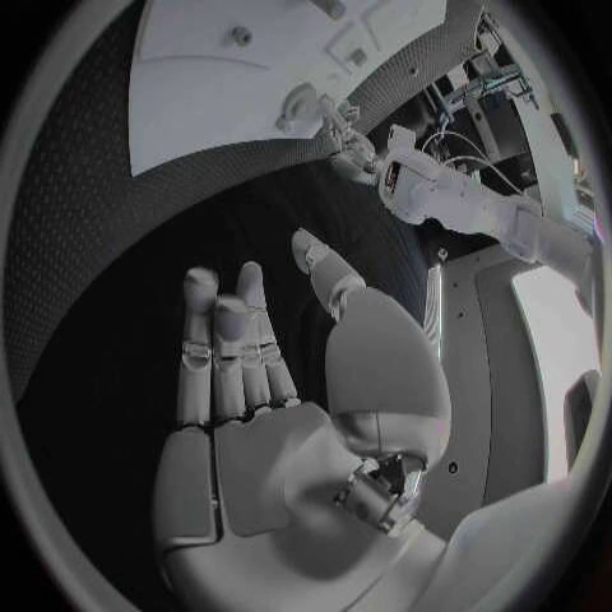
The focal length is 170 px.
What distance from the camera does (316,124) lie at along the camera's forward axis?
1.004 feet

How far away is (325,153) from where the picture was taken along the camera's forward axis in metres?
0.513

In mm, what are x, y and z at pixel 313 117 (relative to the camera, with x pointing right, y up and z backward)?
(24, 310, -274)

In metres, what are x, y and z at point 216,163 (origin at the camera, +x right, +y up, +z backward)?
(-0.136, 0.181, -0.219)

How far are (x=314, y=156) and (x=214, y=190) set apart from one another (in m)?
0.358

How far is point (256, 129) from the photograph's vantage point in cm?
21.2

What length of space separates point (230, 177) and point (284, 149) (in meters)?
0.144

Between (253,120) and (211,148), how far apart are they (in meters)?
0.069

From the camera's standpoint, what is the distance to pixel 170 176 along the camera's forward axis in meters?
0.163

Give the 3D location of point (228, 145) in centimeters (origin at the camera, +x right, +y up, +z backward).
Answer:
(-11.0, 19.5, -20.5)

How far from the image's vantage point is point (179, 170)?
16.8cm

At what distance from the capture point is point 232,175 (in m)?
0.283

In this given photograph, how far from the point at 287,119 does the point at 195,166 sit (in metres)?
0.157

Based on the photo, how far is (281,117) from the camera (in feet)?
0.715

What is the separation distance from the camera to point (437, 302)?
2184mm

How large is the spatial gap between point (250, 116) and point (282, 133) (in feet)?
0.343

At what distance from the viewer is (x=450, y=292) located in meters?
2.116
